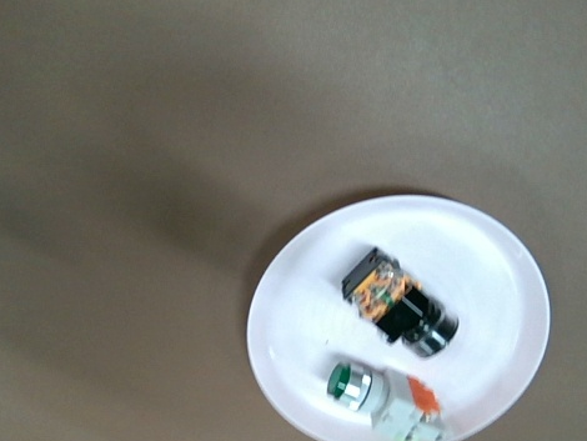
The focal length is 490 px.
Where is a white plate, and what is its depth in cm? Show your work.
Pixel: (467, 259)
Edge pixels: (247, 326), (548, 326)
Apparent size = 548 - 247 = 301 px
Real size ≈ 18.5 cm
Depth = focal length · real size / apparent size = 490 · 18.5 / 301 = 30.1 cm
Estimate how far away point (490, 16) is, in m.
0.24
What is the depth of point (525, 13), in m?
0.24
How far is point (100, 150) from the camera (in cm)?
28.7
